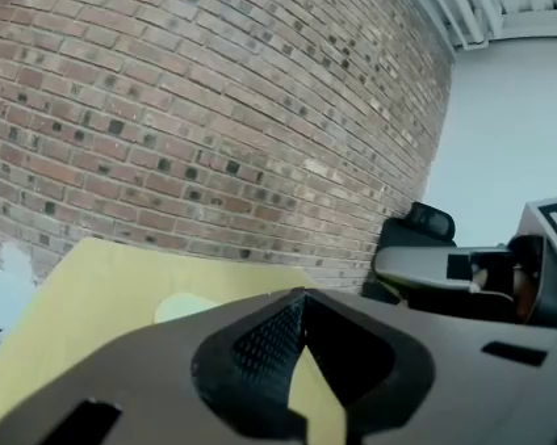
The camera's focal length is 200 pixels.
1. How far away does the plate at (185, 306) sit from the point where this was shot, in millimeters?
349 mm
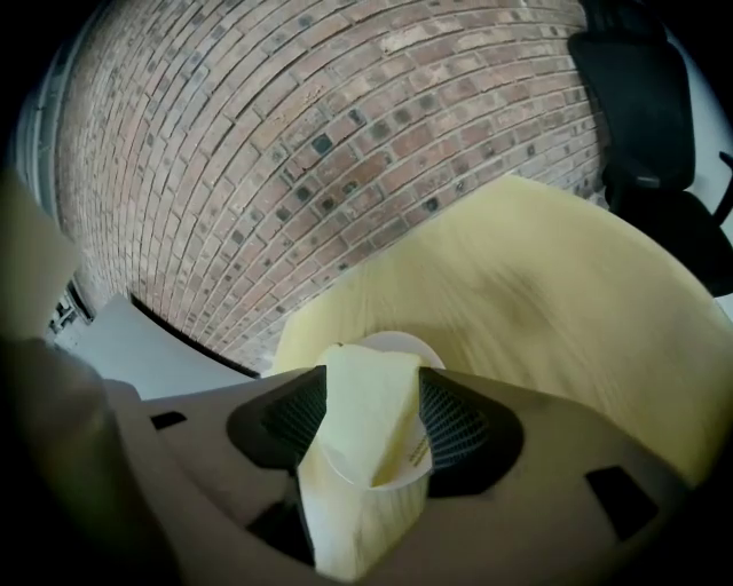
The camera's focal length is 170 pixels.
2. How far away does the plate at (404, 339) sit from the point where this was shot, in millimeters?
184 mm
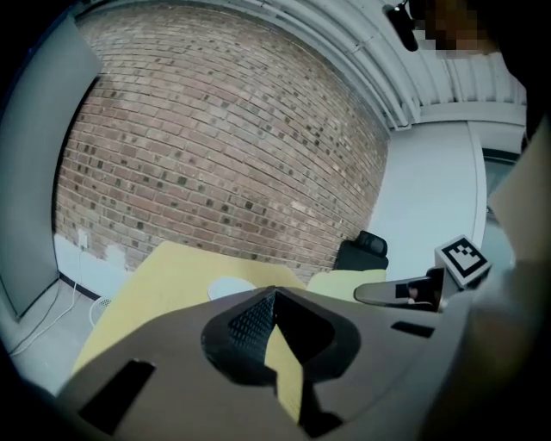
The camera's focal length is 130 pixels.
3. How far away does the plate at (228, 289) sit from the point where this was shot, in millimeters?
347 mm
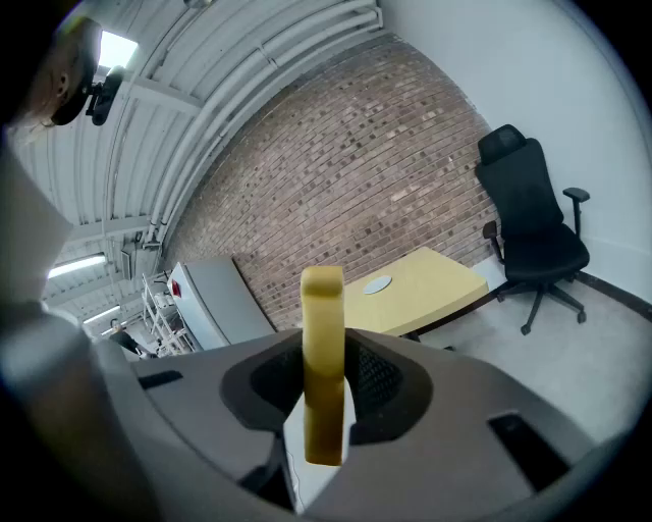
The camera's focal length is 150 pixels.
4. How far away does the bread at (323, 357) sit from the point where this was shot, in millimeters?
82 mm
